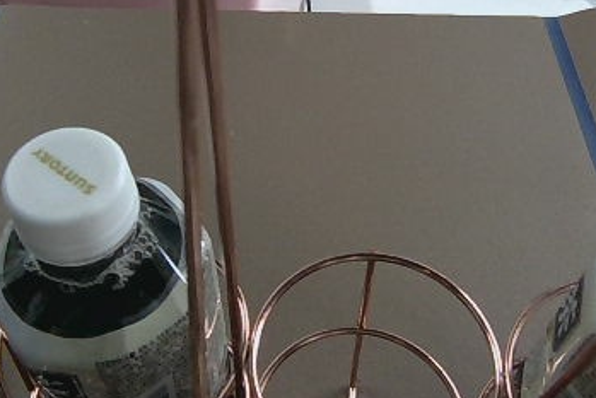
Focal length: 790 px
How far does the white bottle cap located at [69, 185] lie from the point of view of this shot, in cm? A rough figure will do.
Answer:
19cm
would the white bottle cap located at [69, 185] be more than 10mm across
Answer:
yep
